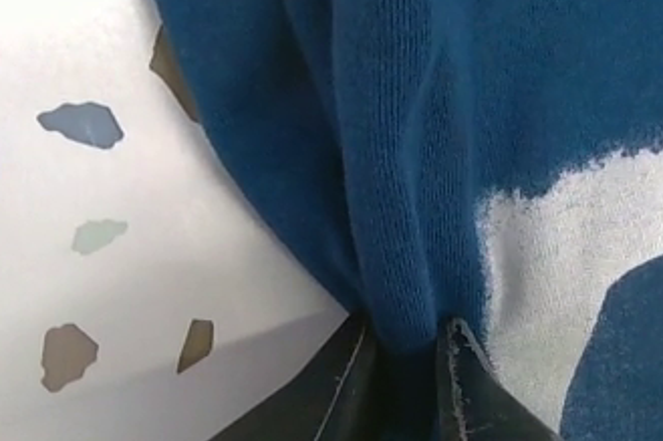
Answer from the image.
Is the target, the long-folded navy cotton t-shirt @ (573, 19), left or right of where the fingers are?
right
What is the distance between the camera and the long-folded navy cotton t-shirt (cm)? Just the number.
15.2
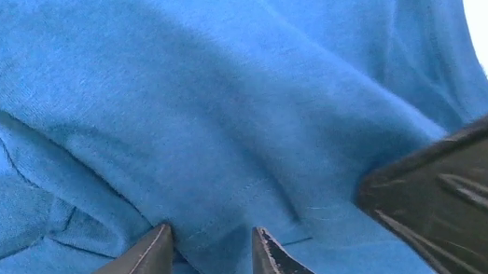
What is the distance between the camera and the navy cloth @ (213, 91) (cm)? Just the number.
13.1
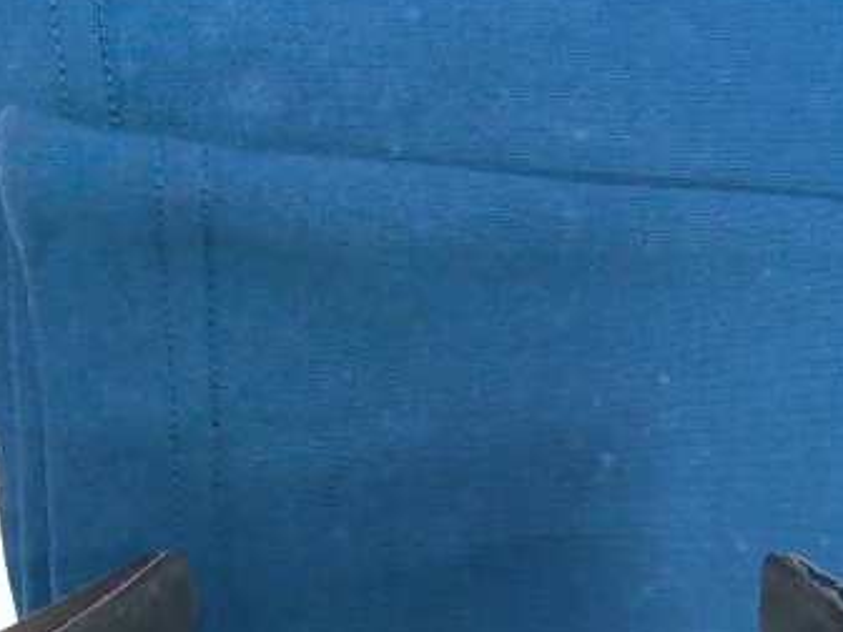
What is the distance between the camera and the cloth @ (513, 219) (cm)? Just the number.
16.4
